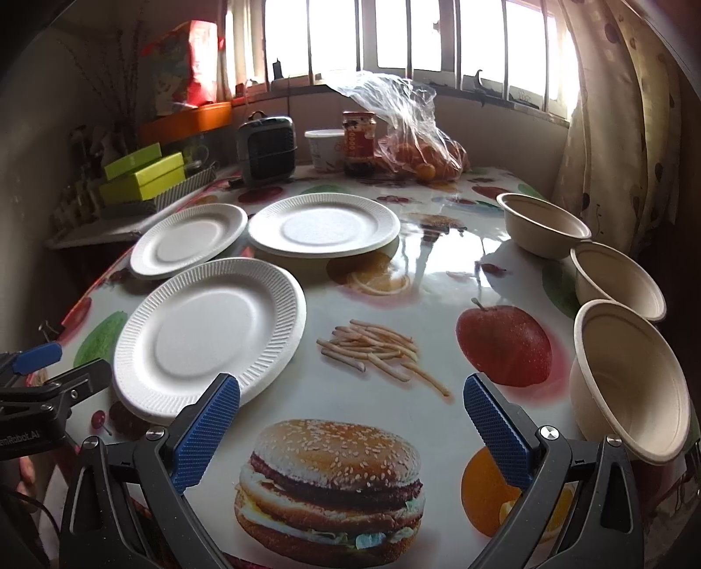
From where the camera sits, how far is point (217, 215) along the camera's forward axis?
1.146 feet

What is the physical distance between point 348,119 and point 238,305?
1.354 ft

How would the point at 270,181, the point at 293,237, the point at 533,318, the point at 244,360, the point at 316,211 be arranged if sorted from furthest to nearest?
the point at 270,181
the point at 316,211
the point at 293,237
the point at 533,318
the point at 244,360

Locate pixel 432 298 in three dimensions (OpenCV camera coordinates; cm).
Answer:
(6.8, 0.1, 21.6)

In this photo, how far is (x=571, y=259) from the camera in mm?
264

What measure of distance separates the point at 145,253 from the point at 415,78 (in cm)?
78.3

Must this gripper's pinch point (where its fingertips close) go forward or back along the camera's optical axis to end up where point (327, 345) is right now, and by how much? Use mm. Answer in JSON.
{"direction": "forward", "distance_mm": 54}

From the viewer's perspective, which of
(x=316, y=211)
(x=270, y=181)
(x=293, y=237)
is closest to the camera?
(x=293, y=237)

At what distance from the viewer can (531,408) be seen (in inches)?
5.23

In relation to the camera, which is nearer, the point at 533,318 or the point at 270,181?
the point at 533,318

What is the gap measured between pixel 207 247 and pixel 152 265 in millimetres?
79

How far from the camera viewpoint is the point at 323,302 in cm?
21.7

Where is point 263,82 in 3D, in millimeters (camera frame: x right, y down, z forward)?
(-273, -675, 613)

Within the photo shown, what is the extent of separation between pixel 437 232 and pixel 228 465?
0.31 meters

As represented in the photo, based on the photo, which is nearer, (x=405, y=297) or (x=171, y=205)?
(x=405, y=297)

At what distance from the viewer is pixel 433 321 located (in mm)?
197

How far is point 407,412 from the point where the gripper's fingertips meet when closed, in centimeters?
4.6

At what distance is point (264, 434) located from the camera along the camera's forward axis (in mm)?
133

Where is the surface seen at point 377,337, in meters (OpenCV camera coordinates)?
(0.019, 0.028, 0.187)

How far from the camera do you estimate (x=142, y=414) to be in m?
0.12

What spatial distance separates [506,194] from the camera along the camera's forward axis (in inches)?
11.57

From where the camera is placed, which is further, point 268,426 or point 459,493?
point 268,426

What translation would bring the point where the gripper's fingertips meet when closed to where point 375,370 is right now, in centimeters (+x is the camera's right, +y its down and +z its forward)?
(1.5, 1.0, 3.7)

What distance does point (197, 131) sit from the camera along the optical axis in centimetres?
53.9

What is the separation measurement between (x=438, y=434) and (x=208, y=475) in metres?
0.13

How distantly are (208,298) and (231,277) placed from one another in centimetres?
3.0

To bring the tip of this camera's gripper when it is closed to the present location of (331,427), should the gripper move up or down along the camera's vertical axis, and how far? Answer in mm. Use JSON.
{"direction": "down", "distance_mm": 36}
